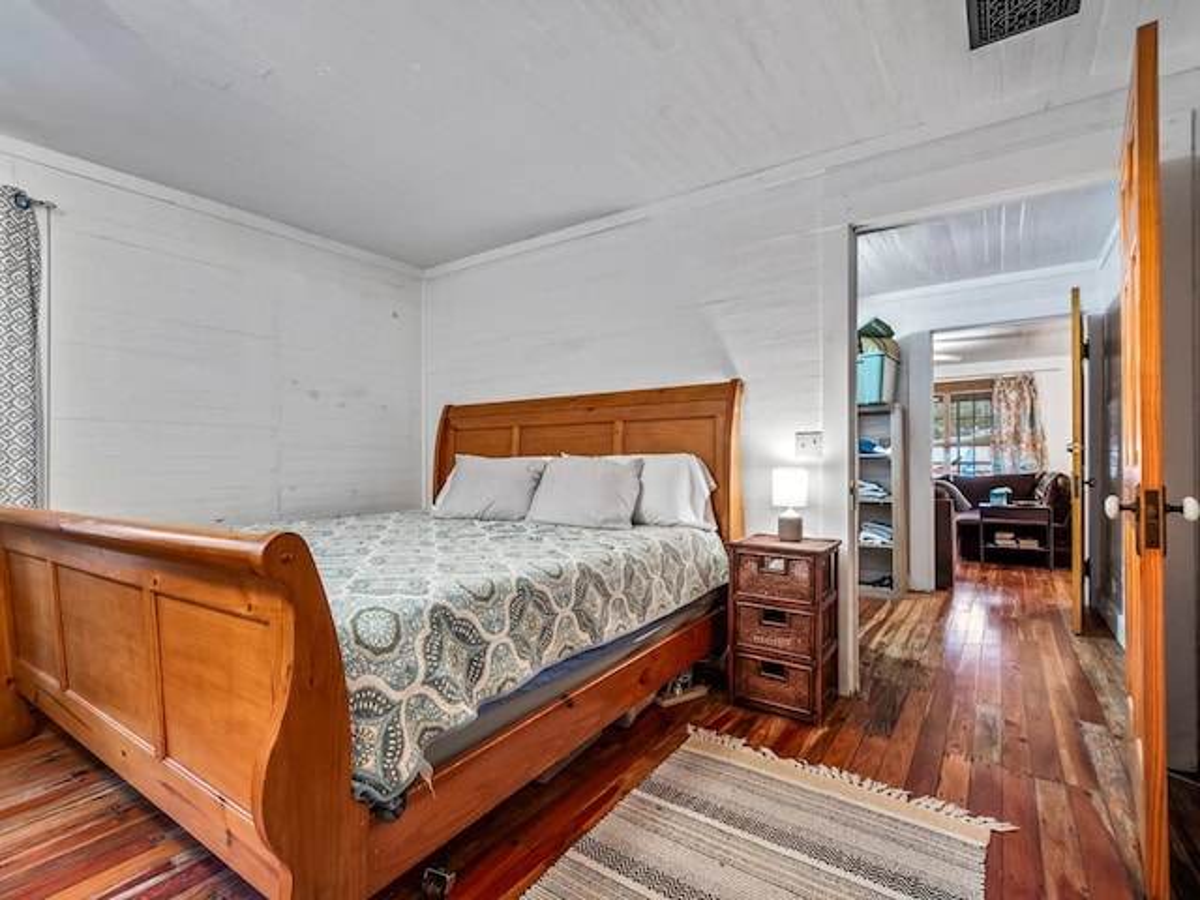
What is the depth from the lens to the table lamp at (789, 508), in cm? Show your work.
Edges: (790, 466), (790, 541)
Real size across the line of sight: about 33.6 cm
Size in pixels = 541 - 466 = 75 px
Focal length: about 590 px
Distance from the camera = focal length * real size / size in pixels = 590 * 33.6 / 75 = 264.3 cm
